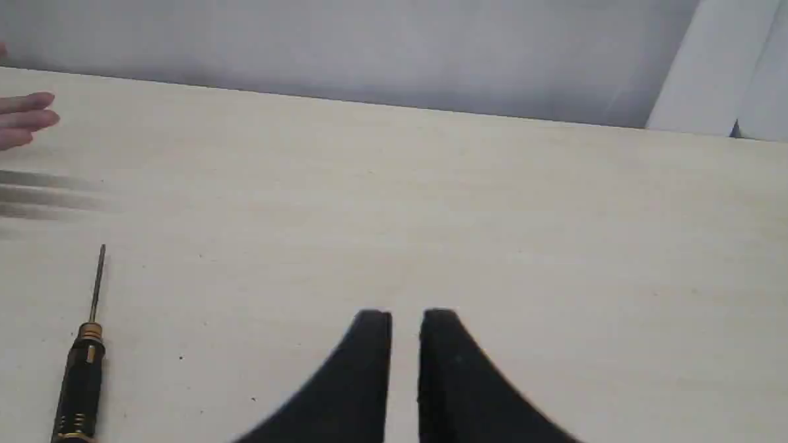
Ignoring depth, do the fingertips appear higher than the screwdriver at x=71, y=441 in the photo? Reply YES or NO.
YES
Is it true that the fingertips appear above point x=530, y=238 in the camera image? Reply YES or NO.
NO
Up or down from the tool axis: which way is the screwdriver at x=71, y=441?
Down
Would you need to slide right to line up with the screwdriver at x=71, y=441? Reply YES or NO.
NO
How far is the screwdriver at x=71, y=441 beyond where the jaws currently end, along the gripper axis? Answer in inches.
Approx. 4.4in
